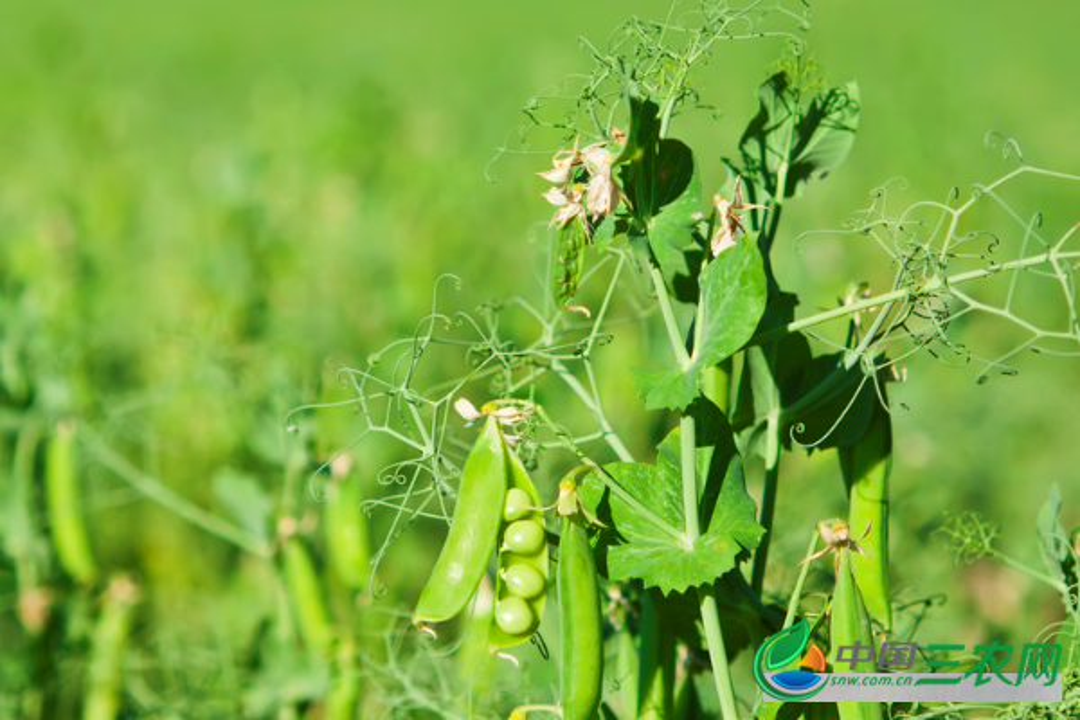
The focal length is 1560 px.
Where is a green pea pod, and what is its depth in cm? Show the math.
Pixel: (872, 512)
Endpoints: (875, 409), (875, 620)
Apparent size = 620 - 409 = 211 px
Actual size ≈ 7.2 cm
Distance = focal length · actual size / apparent size = 1560 · 7.2 / 211 = 53.2 cm
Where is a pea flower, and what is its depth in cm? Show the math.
Pixel: (589, 193)
Endpoints: (558, 225), (614, 132)
Apparent size = √((614 - 558)² + (225 - 132)²) = 109 px
Actual size ≈ 3.3 cm
Distance = focal length · actual size / apparent size = 1560 · 3.3 / 109 = 47.2 cm
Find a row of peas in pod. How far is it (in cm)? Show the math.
Pixel: (486, 533)
Endpoints: (492, 648), (497, 420)
Apparent size = √((497 - 492)² + (648 - 420)²) = 228 px
Actual size ≈ 7.2 cm
Distance = focal length · actual size / apparent size = 1560 · 7.2 / 228 = 49.3 cm
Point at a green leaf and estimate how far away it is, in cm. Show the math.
Pixel: (666, 503)
Endpoints: (603, 555), (742, 477)
Apparent size = √((742 - 603)² + (555 - 477)²) = 159 px
Actual size ≈ 5.0 cm
Distance = focal length · actual size / apparent size = 1560 · 5.0 / 159 = 49.1 cm
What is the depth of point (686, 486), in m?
0.48
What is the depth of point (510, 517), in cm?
49.3
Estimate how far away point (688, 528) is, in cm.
48.9
